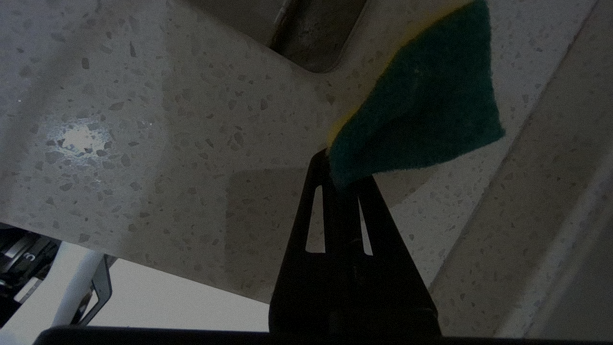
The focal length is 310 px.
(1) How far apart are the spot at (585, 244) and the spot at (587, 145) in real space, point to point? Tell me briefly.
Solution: Close to 4.4 centimetres.
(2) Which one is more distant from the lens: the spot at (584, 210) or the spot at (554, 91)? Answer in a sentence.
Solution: The spot at (554, 91) is the more distant one.
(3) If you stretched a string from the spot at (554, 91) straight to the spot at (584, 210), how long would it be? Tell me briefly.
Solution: roughly 6.8 centimetres
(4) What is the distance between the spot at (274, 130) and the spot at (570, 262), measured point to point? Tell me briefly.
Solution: Around 13.9 centimetres.
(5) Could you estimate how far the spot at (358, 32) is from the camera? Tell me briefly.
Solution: 13.6 centimetres from the camera.
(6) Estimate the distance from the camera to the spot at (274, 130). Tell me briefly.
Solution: Roughly 13.2 centimetres.
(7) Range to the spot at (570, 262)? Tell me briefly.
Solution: Estimated at 13.1 centimetres.
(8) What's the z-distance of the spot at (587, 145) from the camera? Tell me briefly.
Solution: Looks like 13.6 centimetres.
